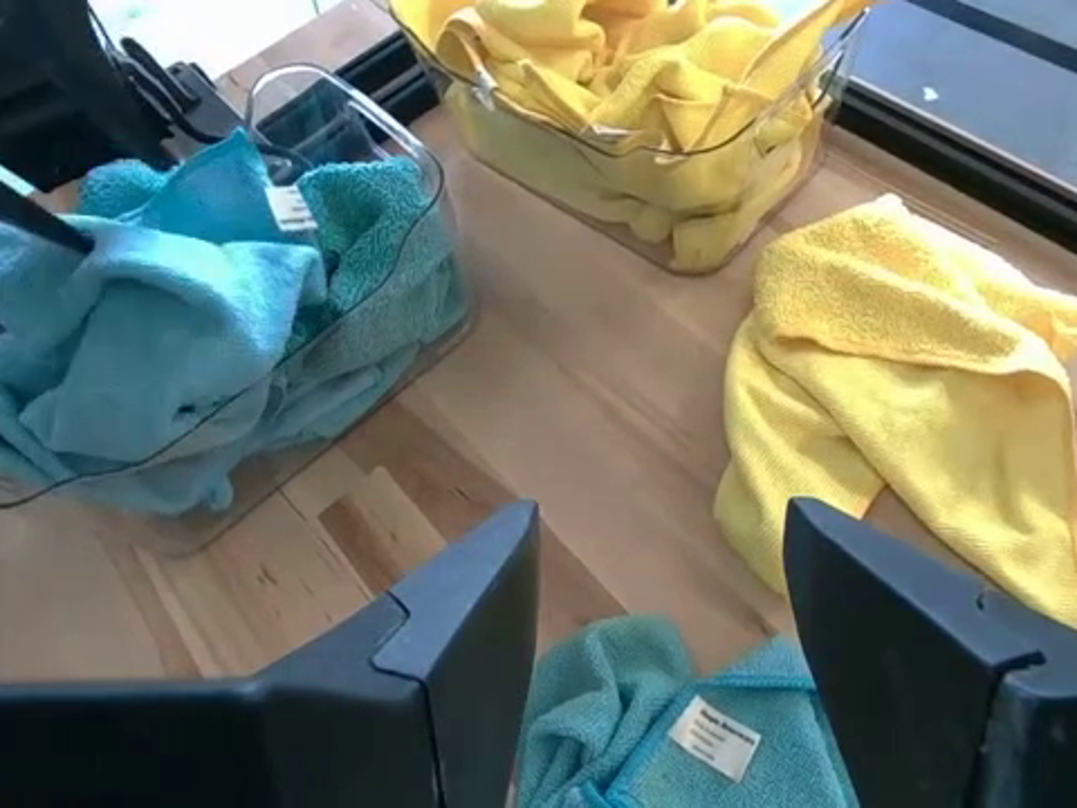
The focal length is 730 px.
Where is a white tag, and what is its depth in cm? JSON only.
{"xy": [712, 737], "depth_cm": 29.6}
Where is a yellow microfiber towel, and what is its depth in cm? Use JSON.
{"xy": [896, 380], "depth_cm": 36.3}
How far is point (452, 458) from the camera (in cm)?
40.1
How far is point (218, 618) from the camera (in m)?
0.374
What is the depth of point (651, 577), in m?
0.353
